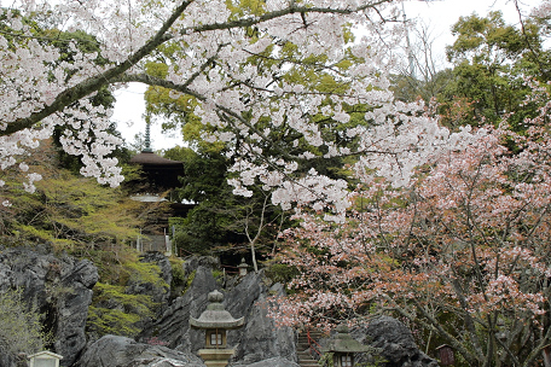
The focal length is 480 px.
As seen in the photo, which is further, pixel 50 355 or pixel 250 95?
pixel 50 355

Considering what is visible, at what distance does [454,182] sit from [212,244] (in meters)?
11.7

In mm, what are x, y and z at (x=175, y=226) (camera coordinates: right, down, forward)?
(-4338, 1851, 20386)

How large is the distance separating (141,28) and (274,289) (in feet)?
35.5

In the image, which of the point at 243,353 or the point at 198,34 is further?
the point at 243,353

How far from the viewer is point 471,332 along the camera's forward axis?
7.98 metres

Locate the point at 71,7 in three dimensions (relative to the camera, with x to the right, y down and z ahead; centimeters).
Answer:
(-194, -168, 433)

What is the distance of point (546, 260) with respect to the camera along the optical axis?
774 cm

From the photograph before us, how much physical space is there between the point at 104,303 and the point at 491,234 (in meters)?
10.7

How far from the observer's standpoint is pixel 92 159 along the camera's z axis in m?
5.70

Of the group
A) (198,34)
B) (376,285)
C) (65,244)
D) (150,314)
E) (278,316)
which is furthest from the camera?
(150,314)

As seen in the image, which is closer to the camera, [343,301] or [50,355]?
[50,355]

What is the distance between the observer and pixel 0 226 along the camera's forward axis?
39.3 feet

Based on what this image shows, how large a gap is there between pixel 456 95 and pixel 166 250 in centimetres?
1274

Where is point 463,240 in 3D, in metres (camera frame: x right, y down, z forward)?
(3.19, 0.98, 8.83)

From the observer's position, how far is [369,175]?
30.3ft

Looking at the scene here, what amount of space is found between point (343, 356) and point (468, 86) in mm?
11827

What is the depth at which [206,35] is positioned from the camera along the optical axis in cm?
485

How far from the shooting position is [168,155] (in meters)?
20.2

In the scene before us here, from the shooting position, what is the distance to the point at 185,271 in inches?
692

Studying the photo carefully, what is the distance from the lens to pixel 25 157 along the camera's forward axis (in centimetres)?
1273

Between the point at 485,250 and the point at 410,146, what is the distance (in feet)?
10.4

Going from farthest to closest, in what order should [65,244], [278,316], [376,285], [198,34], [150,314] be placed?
[150,314] → [65,244] → [278,316] → [376,285] → [198,34]
